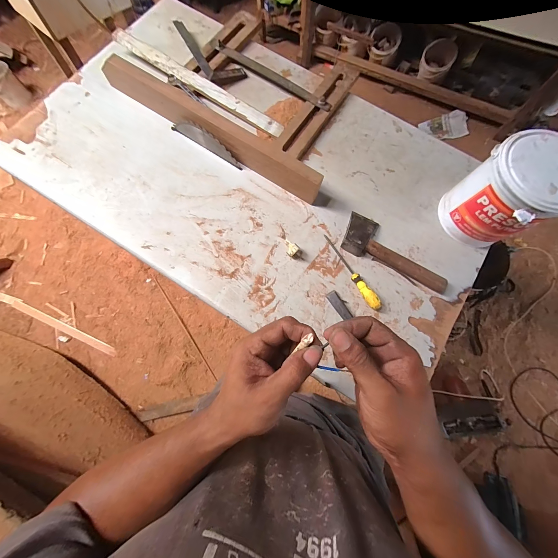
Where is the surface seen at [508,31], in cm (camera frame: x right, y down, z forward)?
(113.3, -122.3, 126.4)

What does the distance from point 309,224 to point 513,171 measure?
1.313 ft

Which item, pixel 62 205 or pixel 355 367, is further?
pixel 62 205

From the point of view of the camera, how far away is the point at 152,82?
23.32 inches

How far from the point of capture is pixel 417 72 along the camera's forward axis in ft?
4.990

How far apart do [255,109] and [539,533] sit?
1.867m

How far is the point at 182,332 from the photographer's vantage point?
1.279m

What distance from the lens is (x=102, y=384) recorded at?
46.40 inches

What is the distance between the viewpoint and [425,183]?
0.680 m

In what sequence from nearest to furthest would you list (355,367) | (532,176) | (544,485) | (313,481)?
(355,367)
(313,481)
(532,176)
(544,485)

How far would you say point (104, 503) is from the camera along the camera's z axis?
0.843ft

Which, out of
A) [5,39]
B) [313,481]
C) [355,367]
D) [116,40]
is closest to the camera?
[355,367]

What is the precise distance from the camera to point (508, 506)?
0.967 m

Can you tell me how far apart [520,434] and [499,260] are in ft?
2.602

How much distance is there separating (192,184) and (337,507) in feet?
2.161

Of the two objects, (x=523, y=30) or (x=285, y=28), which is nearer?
(x=523, y=30)

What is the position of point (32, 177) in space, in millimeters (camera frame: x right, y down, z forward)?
(-600, -246, 622)

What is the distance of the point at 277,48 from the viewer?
5.788ft

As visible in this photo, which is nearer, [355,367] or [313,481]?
[355,367]

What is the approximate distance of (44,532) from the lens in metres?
0.224

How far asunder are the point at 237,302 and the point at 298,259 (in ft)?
0.585

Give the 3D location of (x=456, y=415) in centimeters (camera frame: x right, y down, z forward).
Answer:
(78.2, 60.2, 112.6)

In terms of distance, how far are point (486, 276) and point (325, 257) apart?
83.2 centimetres
